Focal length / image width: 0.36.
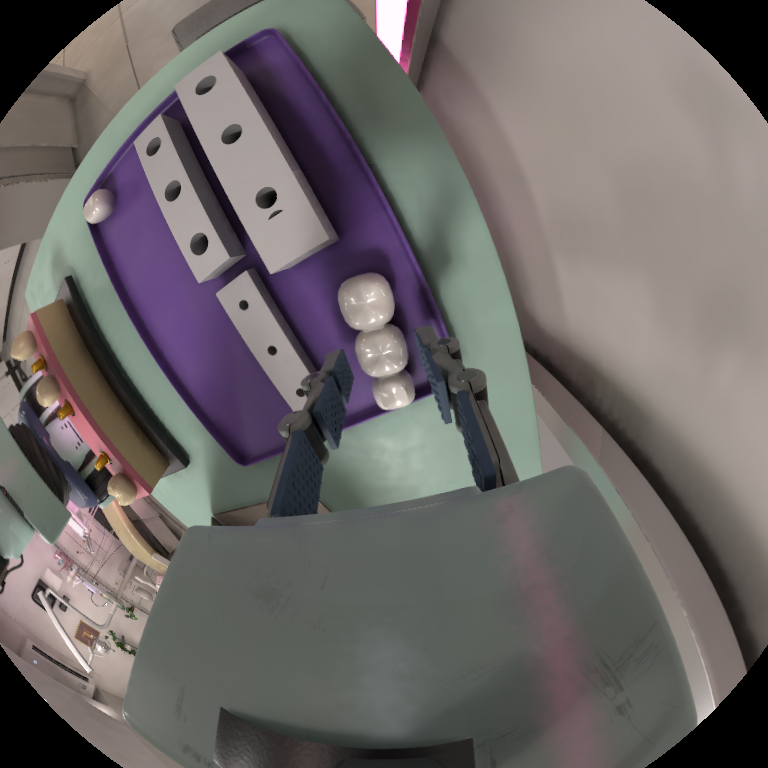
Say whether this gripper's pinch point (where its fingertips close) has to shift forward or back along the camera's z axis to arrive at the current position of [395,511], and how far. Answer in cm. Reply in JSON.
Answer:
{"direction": "back", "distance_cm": 11.8}

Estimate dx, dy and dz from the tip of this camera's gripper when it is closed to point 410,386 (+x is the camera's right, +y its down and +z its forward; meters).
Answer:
(0.020, 0.011, 0.031)

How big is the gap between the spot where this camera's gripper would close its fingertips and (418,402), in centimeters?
7.9

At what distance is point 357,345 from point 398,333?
2.9cm

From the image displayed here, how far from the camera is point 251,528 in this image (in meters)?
0.050

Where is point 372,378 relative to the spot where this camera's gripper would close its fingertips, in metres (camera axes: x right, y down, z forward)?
(-0.008, 0.005, 0.052)

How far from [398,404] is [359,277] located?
0.314 feet

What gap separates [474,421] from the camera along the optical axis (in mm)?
87

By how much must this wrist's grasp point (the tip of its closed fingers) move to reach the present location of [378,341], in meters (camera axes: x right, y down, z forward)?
(-0.003, -0.019, 0.015)

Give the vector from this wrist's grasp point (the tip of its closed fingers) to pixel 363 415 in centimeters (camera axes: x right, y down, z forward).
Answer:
(-1.7, 3.6, 6.5)

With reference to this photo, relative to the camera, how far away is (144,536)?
158.4cm

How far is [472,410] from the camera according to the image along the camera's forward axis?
0.303ft

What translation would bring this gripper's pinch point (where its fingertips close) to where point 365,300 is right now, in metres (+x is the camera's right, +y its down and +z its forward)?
(-0.011, -0.043, 0.002)

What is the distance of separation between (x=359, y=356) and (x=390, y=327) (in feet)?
0.096

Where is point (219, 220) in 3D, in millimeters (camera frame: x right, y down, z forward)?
(-113, -112, 146)

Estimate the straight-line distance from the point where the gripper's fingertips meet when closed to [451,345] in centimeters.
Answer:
4.8

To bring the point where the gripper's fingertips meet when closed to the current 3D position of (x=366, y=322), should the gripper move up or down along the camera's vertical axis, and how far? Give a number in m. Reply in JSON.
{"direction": "up", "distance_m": 0.030}

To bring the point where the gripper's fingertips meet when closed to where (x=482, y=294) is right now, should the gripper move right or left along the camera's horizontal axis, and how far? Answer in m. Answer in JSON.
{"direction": "right", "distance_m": 0.074}

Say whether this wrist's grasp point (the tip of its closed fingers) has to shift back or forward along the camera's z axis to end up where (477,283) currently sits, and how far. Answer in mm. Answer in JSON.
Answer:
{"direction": "forward", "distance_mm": 20}

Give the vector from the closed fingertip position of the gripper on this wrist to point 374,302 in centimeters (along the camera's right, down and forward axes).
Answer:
(-0.5, -4.2, 0.3)
